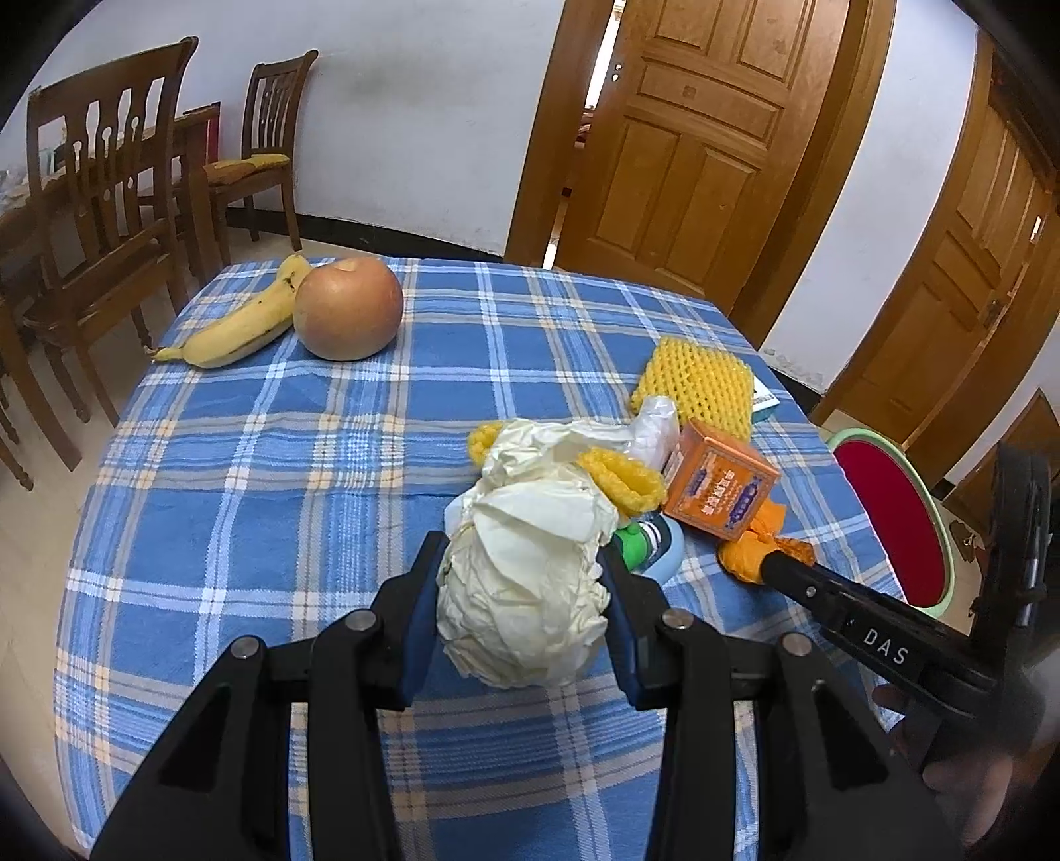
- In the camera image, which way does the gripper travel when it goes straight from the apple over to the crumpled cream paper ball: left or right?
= right
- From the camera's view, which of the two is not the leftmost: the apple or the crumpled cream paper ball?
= the crumpled cream paper ball
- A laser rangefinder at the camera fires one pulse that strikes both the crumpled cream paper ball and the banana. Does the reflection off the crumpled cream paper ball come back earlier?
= yes
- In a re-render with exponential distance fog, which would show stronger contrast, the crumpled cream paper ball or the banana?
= the crumpled cream paper ball
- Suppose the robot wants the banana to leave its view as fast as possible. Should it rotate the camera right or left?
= right
